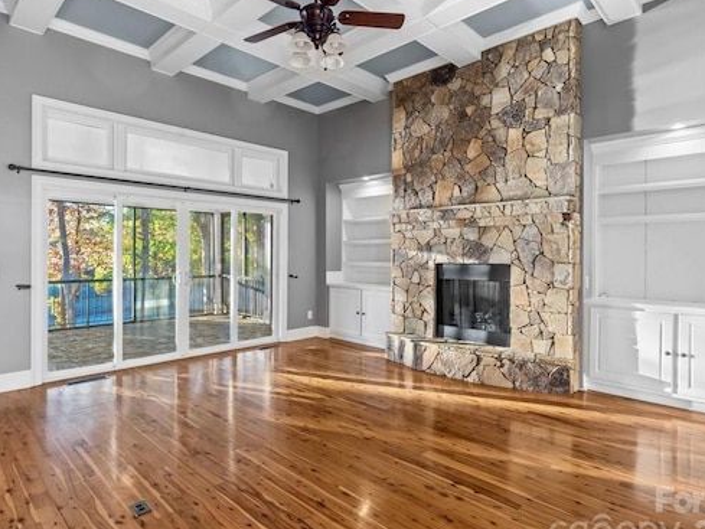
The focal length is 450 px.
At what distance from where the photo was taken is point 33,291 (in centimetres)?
464

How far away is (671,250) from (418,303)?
9.03 feet

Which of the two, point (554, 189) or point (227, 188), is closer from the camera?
point (554, 189)

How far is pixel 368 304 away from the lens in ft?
22.9

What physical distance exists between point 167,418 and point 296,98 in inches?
204

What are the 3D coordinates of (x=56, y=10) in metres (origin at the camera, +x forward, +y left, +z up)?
(4.28, 2.88, 2.47)

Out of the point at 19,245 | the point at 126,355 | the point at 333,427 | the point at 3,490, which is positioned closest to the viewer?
the point at 3,490

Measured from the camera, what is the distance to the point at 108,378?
4.96 m

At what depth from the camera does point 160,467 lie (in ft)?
9.54

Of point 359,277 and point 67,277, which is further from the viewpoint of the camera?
point 359,277

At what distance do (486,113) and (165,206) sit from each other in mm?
4166

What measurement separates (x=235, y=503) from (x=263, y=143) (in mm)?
5423

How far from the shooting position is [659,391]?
426 cm

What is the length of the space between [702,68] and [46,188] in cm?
647

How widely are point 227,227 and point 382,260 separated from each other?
8.27ft

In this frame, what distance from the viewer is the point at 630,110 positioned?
4383 mm

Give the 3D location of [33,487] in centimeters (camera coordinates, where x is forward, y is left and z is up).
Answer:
(264, 190, -133)

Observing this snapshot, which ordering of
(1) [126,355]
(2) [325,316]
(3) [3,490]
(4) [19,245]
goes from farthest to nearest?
(2) [325,316] → (1) [126,355] → (4) [19,245] → (3) [3,490]

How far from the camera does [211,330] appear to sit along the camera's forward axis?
647 centimetres

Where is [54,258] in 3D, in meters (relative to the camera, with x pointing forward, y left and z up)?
(4.86, 3.29, 0.06)

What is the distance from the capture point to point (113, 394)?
4421mm

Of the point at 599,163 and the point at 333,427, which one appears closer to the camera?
the point at 333,427

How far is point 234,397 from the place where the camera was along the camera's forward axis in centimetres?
437
